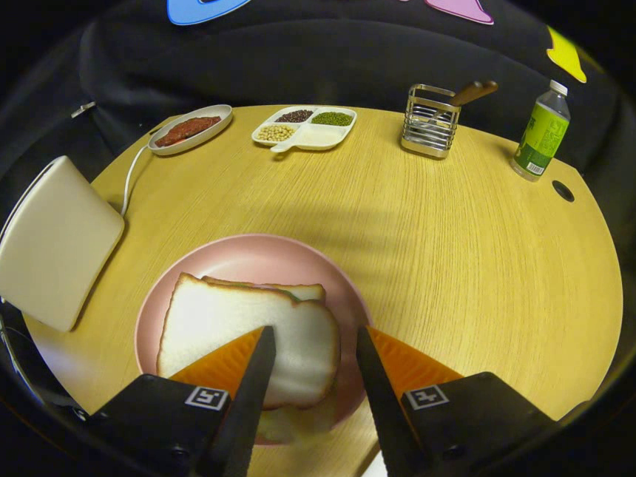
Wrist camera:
The scene depth at the pink plate at (254,259) is 21 centimetres.
The scene depth at the surface at (439,223) is 23 centimetres.
The scene depth at the surface at (427,174) is 28 centimetres.
The scene depth at the surface at (380,168) is 30 centimetres.
The scene depth at the surface at (331,61) is 38 centimetres.
The scene depth at the surface at (476,172) is 28 centimetres.
The distance from the camera to the surface at (430,222) comes out to 23 centimetres.
